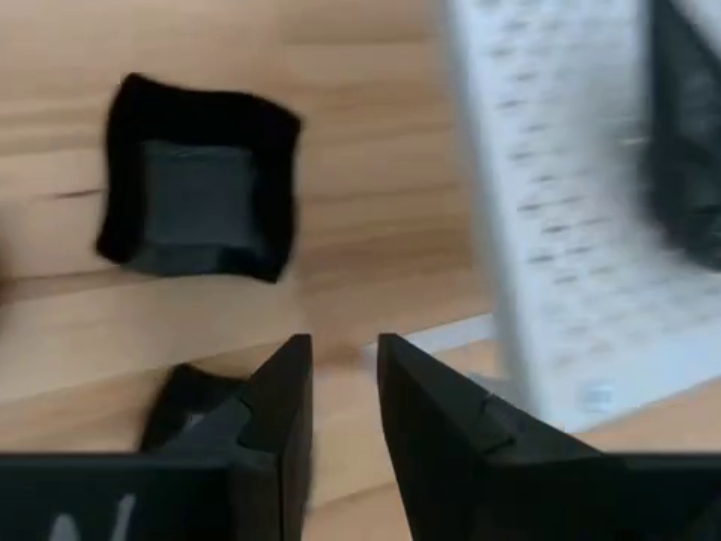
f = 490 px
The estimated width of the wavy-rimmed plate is 9.6 cm.
